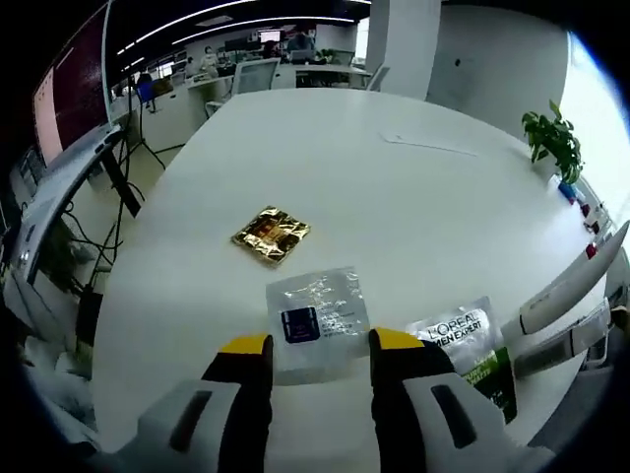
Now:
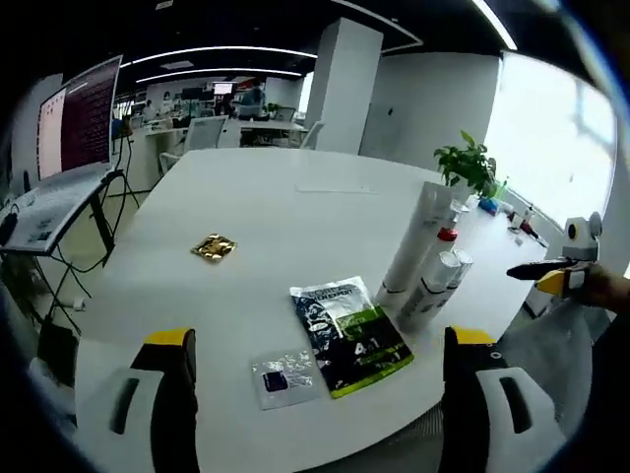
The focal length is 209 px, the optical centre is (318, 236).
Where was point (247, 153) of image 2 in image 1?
[308, 93]
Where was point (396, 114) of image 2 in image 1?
[464, 66]
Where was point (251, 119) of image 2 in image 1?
[306, 63]
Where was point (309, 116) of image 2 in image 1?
[370, 61]
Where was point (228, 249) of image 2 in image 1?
[294, 238]
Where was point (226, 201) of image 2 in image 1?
[288, 152]
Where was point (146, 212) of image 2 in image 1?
[172, 177]
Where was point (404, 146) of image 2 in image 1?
[473, 101]
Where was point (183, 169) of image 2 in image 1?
[228, 115]
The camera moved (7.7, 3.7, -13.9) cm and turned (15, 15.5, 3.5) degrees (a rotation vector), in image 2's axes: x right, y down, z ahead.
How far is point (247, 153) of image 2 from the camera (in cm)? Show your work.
Match in image 1: (308, 93)
Lens distortion: too large to triangulate
Estimated depth ~ 90.5 cm
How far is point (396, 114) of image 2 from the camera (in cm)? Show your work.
Match in image 1: (464, 66)
Lens distortion: too large to triangulate
Estimated depth ~ 290.5 cm
